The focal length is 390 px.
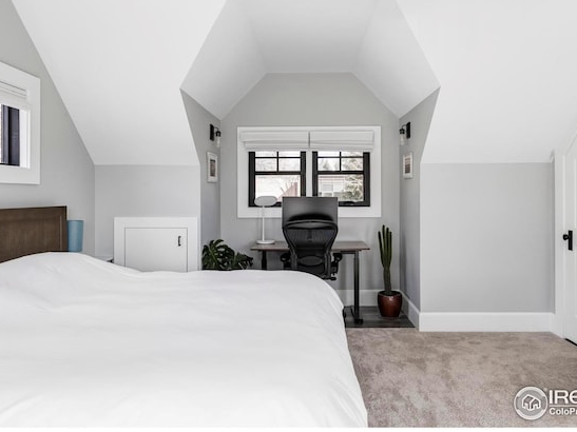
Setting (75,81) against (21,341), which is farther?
(75,81)

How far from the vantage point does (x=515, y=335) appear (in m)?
3.49

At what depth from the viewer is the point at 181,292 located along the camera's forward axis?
2113 millimetres

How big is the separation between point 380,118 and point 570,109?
1.89 metres

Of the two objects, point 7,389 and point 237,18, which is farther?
point 237,18

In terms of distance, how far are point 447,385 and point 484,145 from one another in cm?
215

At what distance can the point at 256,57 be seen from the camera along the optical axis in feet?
13.2

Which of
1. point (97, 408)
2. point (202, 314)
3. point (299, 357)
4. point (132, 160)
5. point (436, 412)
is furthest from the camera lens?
point (132, 160)

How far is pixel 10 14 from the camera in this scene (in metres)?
2.70

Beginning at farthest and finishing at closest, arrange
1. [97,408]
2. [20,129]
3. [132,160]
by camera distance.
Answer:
[132,160]
[20,129]
[97,408]

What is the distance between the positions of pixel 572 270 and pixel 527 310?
0.56 meters

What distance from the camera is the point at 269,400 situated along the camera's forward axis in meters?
1.01

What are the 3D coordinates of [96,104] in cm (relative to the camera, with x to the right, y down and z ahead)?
(-157, -91, 330)

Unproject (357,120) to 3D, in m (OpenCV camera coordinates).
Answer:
(0.80, -1.11, 4.55)

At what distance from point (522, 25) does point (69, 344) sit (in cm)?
333

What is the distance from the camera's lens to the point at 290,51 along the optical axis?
155 inches

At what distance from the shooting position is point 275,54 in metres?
4.02

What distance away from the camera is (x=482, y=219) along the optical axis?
3.66 metres

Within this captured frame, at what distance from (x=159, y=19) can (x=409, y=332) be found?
3322mm

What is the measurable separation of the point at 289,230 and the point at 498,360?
79.2 inches

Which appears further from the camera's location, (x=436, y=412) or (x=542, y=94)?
(x=542, y=94)

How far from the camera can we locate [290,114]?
4578 mm

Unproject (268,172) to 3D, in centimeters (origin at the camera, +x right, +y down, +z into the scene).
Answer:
(-24, -52, 473)
